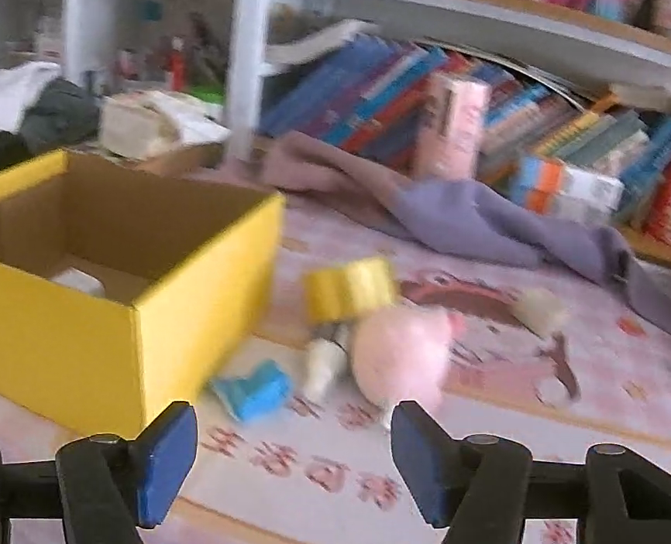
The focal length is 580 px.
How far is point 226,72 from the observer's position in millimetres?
988

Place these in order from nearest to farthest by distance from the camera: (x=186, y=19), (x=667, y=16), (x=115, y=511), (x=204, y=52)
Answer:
(x=115, y=511)
(x=667, y=16)
(x=204, y=52)
(x=186, y=19)

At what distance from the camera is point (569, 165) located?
28.99 inches

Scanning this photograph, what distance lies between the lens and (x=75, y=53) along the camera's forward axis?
96.8 centimetres

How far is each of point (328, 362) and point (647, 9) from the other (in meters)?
0.66

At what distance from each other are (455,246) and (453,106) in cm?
18.4

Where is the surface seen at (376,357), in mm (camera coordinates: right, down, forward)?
(29, 60, 402)

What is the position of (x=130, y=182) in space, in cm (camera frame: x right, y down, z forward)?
(-18.7, -8.3, 50.4)

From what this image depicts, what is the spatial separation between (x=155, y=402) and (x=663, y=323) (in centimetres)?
58.1

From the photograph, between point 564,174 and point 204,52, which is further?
point 204,52

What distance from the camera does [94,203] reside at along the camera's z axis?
0.53 m

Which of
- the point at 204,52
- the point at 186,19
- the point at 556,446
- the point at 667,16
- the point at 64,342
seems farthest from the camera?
the point at 186,19

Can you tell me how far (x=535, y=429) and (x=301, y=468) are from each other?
7.57 inches

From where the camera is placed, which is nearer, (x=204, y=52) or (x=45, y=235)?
(x=45, y=235)

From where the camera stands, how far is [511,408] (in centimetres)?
45.0

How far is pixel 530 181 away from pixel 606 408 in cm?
37.4

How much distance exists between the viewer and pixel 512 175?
79.0 cm

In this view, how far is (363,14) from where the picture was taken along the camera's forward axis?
0.96 meters

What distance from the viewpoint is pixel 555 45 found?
83.7cm

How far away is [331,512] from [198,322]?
15.0 centimetres

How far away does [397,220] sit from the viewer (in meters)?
0.72

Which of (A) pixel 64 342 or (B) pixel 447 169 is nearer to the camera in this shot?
(A) pixel 64 342

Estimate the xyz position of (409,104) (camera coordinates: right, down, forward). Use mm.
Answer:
(110, -245, 820)
